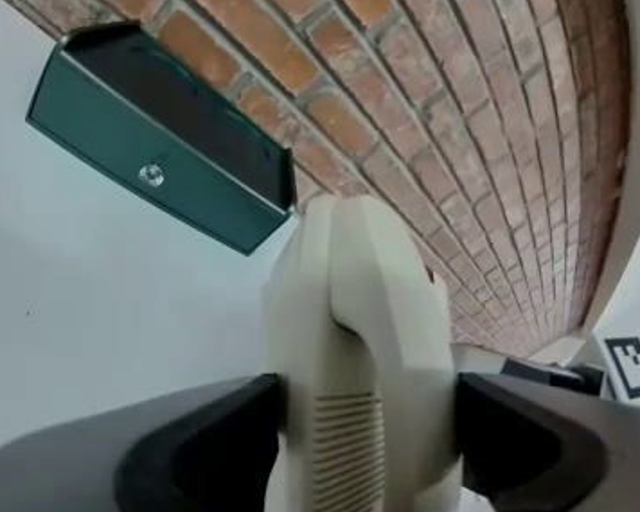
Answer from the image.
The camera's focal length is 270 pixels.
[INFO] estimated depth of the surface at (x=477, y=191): 46.7 cm
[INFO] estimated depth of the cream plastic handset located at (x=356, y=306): 7.7 cm
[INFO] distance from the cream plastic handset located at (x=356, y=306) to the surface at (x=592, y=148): 74.1 cm
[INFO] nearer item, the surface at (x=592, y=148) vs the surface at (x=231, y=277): the surface at (x=231, y=277)
